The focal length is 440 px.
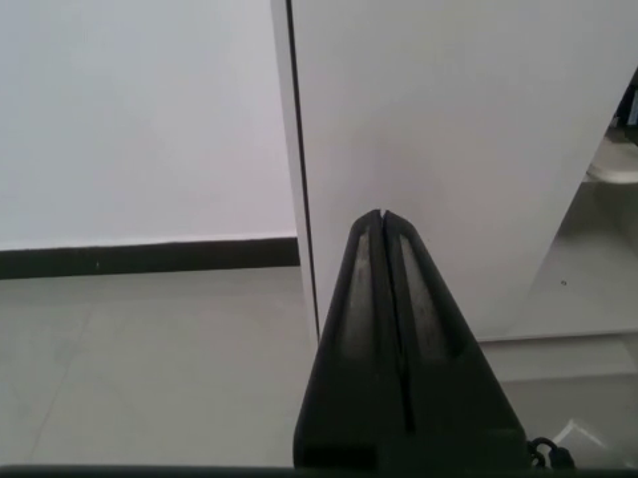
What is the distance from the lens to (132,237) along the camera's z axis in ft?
1.88

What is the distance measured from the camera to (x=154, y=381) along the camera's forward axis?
0.52m

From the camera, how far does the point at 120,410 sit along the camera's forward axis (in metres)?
0.50

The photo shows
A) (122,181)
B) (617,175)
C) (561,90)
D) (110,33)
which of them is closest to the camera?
(561,90)

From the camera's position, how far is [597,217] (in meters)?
0.50

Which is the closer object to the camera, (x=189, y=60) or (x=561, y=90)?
(x=561, y=90)

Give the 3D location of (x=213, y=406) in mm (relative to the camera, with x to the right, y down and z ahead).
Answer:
(-120, 191, 496)

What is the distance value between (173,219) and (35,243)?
18.9 cm

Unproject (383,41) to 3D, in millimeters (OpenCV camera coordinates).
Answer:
(31, -94, 206)

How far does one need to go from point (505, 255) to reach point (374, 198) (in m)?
0.12

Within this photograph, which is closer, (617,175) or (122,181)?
(617,175)

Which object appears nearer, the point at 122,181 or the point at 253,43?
the point at 253,43

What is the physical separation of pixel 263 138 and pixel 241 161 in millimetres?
41

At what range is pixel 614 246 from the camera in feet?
1.56

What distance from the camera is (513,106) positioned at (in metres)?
0.23

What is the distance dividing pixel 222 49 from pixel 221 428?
0.39 m

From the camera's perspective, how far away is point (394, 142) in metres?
0.24

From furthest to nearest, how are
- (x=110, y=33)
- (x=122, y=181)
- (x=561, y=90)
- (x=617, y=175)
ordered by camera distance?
(x=122, y=181), (x=110, y=33), (x=617, y=175), (x=561, y=90)

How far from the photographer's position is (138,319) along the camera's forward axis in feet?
1.87

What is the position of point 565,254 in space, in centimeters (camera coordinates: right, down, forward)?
(28.0, 1.7, 47.3)

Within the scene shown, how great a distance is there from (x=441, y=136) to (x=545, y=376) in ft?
1.29

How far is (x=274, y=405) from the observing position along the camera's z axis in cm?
49.2

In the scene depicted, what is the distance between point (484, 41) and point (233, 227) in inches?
16.28
